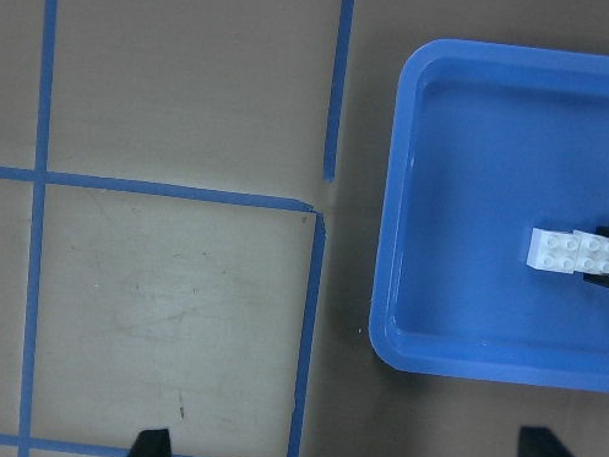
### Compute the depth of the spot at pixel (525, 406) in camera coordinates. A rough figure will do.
about 0.50 meters

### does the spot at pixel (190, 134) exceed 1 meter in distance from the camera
no

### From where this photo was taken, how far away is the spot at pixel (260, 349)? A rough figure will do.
about 0.50 meters

